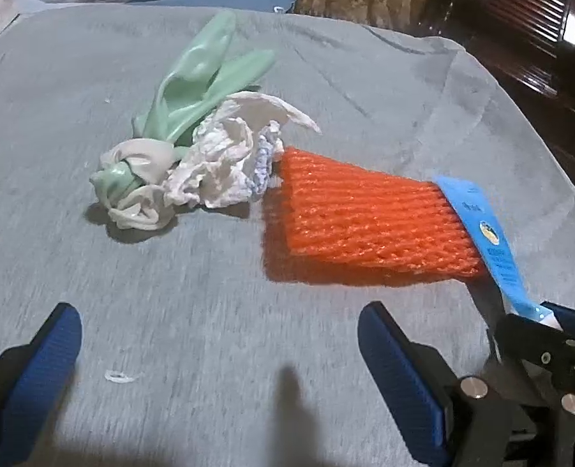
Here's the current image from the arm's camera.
The point at (418,317) — depth? -> 18.4 centimetres.
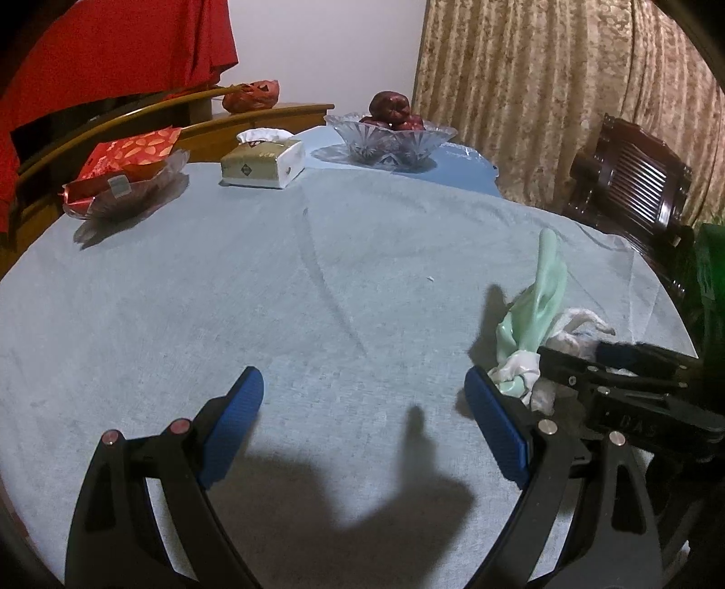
The point at (209,205) — depth? -> 33.1 centimetres.
